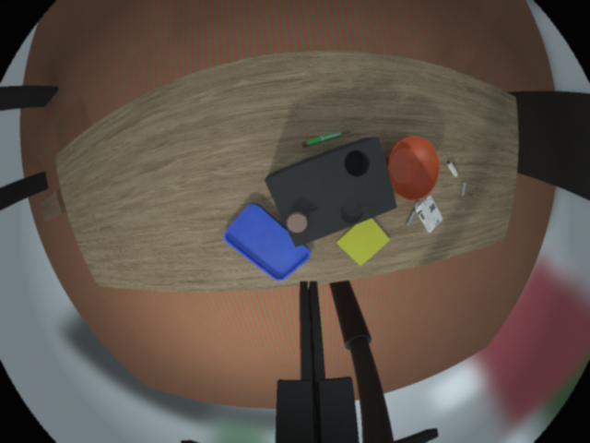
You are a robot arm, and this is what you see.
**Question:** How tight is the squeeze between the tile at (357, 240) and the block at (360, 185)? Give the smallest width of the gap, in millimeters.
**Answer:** 18 mm

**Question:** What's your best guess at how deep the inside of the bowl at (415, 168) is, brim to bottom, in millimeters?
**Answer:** 41 mm

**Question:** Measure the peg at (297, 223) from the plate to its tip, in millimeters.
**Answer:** 12 mm

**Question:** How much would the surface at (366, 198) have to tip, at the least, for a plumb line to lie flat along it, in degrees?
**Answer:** 89 deg

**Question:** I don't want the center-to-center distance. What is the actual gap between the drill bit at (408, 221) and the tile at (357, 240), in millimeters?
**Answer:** 50 mm

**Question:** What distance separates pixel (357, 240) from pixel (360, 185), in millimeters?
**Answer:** 147 mm

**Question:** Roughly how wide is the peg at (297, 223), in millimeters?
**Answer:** 32 mm

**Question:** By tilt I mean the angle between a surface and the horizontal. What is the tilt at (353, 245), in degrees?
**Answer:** 0 deg

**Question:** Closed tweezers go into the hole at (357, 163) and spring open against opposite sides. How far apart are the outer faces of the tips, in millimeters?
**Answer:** 44 mm

